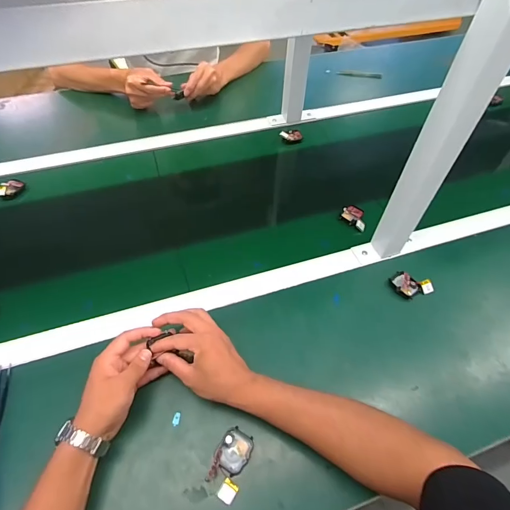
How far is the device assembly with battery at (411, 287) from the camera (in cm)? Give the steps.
Opposite edges: (389, 278), (433, 292)
Physical size ≈ 7.7 cm
Apparent size = sqrt((433 - 389)^2 + (292 - 278)^2) = 46 px
Focal length ≈ 340 px
Distance = focal length * physical size / apparent size = 340 * 7.7 / 46 = 56.9 cm
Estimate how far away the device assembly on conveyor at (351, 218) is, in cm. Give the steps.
Opposite edges: (342, 209), (365, 226)
Physical size ≈ 5.6 cm
Apparent size = sqrt((365 - 342)^2 + (226 - 209)^2) = 29 px
Distance = focal length * physical size / apparent size = 340 * 5.6 / 29 = 65.7 cm
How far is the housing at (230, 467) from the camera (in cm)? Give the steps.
Opposite edges: (242, 431), (217, 496)
Physical size ≈ 8.5 cm
Apparent size = sqrt((242 - 217)^2 + (496 - 431)^2) = 70 px
Distance = focal length * physical size / apparent size = 340 * 8.5 / 70 = 41.3 cm
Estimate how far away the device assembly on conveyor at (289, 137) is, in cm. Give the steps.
Opposite edges: (280, 137), (302, 136)
Physical size ≈ 5.4 cm
Apparent size = sqrt((302 - 280)^2 + (137 - 136)^2) = 22 px
Distance = focal length * physical size / apparent size = 340 * 5.4 / 22 = 83.5 cm
